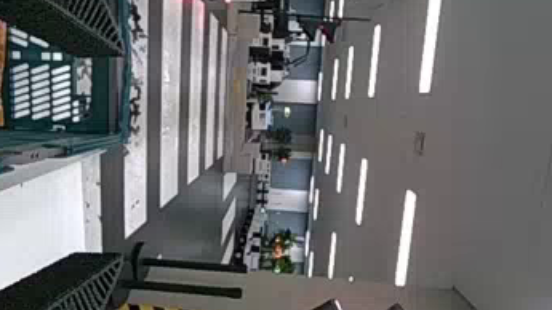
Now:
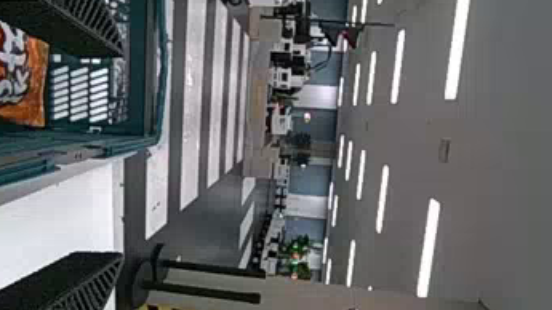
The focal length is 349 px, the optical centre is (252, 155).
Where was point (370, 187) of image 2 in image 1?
[349, 181]
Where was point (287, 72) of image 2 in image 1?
[266, 67]
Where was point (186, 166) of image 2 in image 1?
[165, 163]
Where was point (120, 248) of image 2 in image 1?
[98, 248]
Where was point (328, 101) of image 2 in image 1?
[308, 95]
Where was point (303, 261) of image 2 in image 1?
[285, 254]
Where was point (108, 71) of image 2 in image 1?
[70, 68]
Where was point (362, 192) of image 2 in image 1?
[342, 185]
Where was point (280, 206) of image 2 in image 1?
[262, 201]
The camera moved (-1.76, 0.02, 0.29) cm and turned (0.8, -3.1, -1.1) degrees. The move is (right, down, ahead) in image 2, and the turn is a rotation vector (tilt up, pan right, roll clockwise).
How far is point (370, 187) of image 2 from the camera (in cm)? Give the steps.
Match in image 1: (349, 181)
Lens distortion: small
With the camera's turn undone = (349, 181) rotated by (-0.8, 3.1, 1.1) degrees = (369, 188)
Shift in x = 369 - 370 = -1 px, too small to triangulate
Estimated depth ≈ 739.1 cm
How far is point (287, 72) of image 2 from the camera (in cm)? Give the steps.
Match in image 1: (266, 67)
Lens distortion: small
With the camera's turn undone = (266, 67) rotated by (-0.8, 3.1, 1.1) degrees = (287, 72)
Shift in x = 287 - 287 = 0 px, too small to triangulate
Estimated depth ≈ 893.9 cm
